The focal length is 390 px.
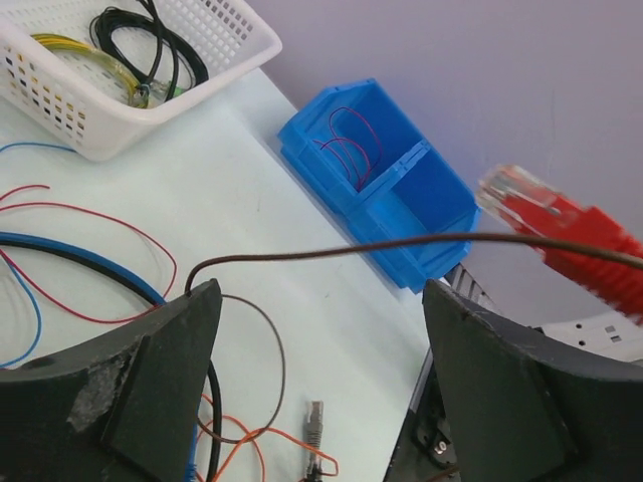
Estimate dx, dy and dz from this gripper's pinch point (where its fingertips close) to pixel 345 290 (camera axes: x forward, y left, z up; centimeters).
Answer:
(36.2, -2.8, -4.3)

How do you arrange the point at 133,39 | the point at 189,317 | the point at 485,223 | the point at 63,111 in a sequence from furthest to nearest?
the point at 485,223
the point at 133,39
the point at 63,111
the point at 189,317

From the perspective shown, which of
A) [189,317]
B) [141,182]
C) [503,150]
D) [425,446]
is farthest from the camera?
[503,150]

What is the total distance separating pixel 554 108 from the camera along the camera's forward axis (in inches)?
23.69

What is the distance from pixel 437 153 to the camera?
0.696m

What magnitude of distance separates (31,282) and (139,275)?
7.7 cm

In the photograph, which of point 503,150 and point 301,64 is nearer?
point 503,150

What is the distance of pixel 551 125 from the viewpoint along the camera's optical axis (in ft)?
2.010

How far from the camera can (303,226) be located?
52.5 centimetres

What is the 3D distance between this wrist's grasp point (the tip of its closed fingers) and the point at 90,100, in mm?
244

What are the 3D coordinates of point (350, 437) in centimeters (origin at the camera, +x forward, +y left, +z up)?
(39.2, -2.5, -19.4)

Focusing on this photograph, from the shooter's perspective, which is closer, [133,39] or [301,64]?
[133,39]

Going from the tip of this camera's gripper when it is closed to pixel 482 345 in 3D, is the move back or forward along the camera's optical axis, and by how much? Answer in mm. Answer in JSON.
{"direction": "back", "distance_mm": 54}

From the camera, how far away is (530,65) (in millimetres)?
592

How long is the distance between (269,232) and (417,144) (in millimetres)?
324

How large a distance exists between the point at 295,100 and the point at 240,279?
0.489 m

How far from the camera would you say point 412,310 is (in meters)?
0.584

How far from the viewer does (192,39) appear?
55.5 centimetres

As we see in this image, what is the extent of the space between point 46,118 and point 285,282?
0.899 feet

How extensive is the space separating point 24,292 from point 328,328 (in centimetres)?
28.7

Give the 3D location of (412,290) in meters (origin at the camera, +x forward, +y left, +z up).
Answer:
(0.566, -0.126, -0.067)

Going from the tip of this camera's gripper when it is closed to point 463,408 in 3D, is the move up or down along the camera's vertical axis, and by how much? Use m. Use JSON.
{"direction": "down", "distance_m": 0.028}

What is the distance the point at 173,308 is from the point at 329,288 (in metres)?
0.384

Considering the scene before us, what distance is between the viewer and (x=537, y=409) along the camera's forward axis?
0.071 metres

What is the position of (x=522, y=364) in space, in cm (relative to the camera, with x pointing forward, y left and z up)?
(7.6, -3.9, -2.3)

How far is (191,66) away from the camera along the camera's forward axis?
545 millimetres

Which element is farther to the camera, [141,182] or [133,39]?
[133,39]
